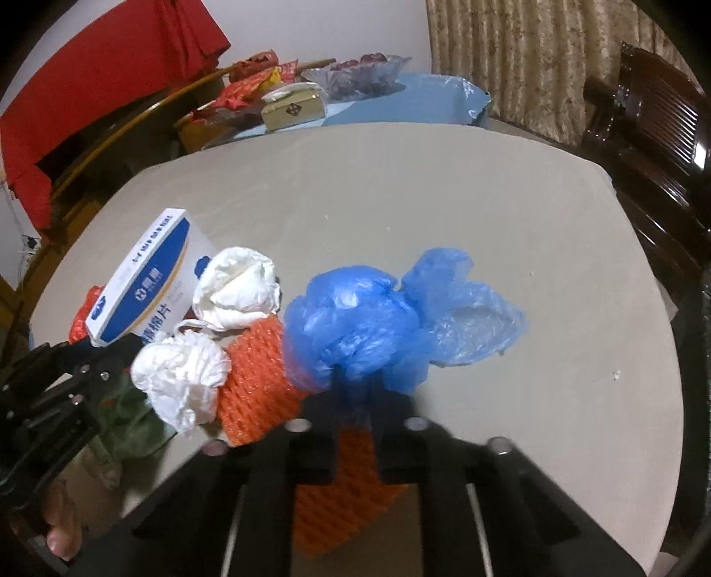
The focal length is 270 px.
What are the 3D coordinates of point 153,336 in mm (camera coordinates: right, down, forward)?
(-135, 23, 145)

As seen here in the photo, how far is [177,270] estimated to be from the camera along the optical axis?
0.499 ft

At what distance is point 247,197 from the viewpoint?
29.1 cm

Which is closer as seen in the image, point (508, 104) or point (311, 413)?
point (311, 413)

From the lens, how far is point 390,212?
22.3 cm

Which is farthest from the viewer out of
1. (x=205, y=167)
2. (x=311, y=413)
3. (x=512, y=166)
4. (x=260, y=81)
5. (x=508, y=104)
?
(x=508, y=104)

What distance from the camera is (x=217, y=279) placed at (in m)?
0.158

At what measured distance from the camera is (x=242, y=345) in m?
0.159

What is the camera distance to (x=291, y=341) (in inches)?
5.03

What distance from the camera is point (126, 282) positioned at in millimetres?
121

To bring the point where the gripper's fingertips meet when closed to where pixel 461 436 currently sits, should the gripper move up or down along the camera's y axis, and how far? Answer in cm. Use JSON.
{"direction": "down", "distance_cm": 3.1}

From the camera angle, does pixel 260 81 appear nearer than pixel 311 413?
No

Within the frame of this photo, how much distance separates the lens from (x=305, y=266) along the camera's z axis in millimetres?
204

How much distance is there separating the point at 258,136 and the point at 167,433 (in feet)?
1.736

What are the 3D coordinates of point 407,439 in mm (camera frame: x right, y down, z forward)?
(15, 41, 74)

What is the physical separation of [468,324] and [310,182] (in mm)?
228

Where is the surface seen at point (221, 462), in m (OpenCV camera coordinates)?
(-0.037, 0.044, 0.060)

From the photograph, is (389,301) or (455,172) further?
(455,172)

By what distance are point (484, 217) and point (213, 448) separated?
0.233 metres

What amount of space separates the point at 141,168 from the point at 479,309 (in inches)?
58.66

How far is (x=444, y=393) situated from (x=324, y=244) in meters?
0.143

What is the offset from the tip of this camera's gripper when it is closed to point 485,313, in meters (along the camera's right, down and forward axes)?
(0.073, -0.030, 0.015)

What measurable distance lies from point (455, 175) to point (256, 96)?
0.515 metres

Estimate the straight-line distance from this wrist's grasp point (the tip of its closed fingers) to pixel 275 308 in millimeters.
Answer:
82

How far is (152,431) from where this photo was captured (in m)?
0.139

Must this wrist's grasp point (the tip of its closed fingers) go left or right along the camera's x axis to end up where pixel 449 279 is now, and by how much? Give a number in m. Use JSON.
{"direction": "right", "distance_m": 0.045}

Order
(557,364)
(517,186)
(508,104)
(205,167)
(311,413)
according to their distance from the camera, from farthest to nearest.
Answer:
(508,104), (205,167), (517,186), (557,364), (311,413)
